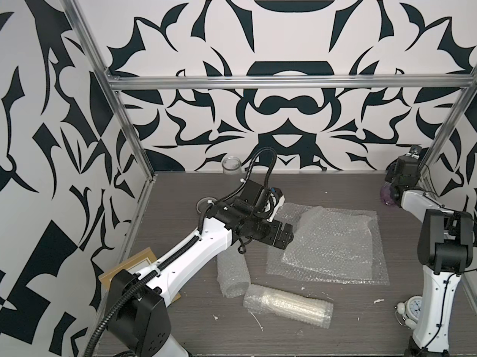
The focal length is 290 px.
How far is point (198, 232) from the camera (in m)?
0.52
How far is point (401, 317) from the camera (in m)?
0.84
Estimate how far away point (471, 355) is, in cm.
80.5
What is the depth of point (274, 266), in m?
0.94
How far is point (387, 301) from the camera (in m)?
0.88
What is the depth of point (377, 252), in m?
0.98
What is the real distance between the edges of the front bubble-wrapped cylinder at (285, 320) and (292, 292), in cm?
8.0
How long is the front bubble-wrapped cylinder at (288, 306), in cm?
25.7
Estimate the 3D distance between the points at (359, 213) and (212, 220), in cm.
68.5
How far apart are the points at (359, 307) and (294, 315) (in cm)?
21.3
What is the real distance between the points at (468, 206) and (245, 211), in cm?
82.4
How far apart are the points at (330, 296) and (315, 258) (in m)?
0.13
